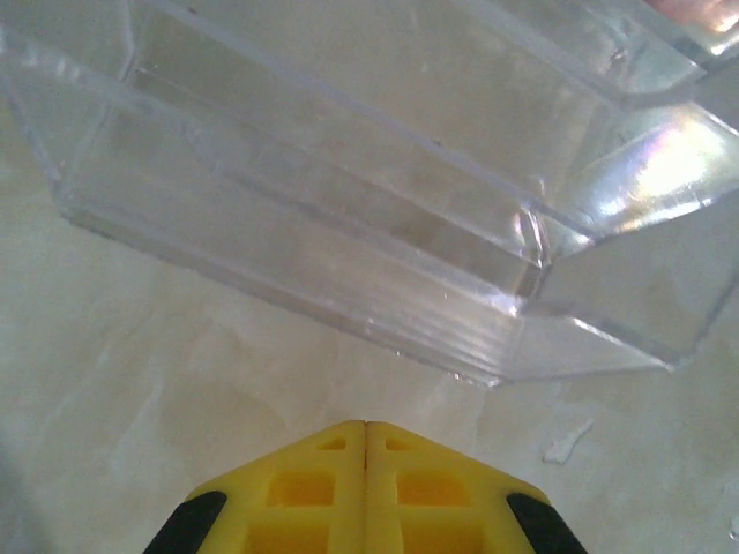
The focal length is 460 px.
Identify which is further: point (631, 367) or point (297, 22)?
point (631, 367)

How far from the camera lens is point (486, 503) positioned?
0.203 feet

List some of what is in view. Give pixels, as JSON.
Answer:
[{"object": "clear case", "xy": [348, 231]}]

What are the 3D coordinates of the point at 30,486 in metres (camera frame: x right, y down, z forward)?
(-0.066, 0.041, 0.089)

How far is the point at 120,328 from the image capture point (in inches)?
3.58

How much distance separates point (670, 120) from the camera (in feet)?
0.395

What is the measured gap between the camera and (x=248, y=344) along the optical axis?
0.097 metres

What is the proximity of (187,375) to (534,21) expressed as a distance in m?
0.114

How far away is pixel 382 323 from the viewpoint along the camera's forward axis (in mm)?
104

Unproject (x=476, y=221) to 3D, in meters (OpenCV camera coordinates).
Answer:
(0.027, -0.014, 0.108)

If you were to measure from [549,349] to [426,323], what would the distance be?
0.115 feet

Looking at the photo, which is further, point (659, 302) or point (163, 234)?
point (659, 302)

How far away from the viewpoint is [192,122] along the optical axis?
0.298 ft

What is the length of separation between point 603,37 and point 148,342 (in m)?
0.130

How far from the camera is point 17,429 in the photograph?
0.288ft

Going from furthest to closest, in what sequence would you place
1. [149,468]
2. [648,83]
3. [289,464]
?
[648,83] → [149,468] → [289,464]

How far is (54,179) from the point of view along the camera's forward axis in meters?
0.086

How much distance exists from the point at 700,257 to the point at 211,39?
0.137 meters
